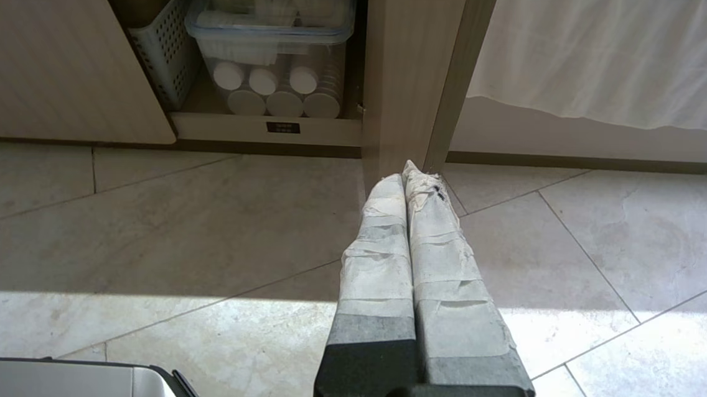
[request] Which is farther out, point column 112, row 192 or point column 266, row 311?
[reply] point column 112, row 192
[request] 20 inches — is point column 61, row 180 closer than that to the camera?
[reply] no
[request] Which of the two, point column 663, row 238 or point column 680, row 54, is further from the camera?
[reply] point column 663, row 238
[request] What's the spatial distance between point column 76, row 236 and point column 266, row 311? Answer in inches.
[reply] ~17.0 inches
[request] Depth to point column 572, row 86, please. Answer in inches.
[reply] ~28.6 inches
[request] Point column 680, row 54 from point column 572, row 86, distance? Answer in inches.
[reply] ~6.9 inches
